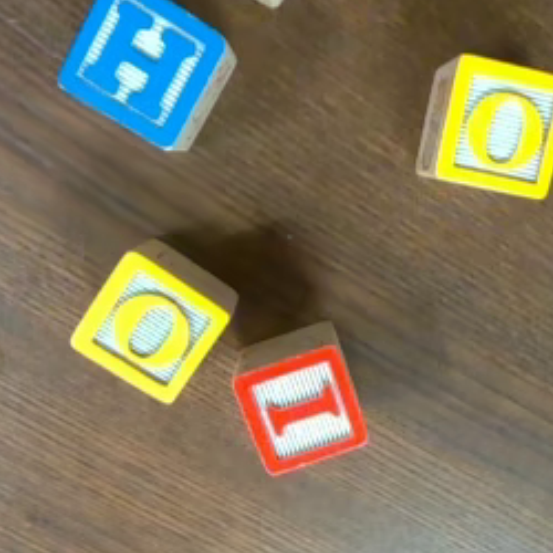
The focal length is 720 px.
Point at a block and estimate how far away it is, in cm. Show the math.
Position in the image: (496, 109)
Endpoints: (481, 187), (508, 66)
Apparent size = sqrt((508 - 481)**2 + (187 - 66)**2) = 124 px
Actual size ~ 2.9 cm
Distance from the camera = focal length * actual size / apparent size = 720 * 2.9 / 124 = 16.8 cm
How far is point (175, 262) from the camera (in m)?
0.194
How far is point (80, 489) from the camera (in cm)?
22.4
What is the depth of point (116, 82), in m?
0.167
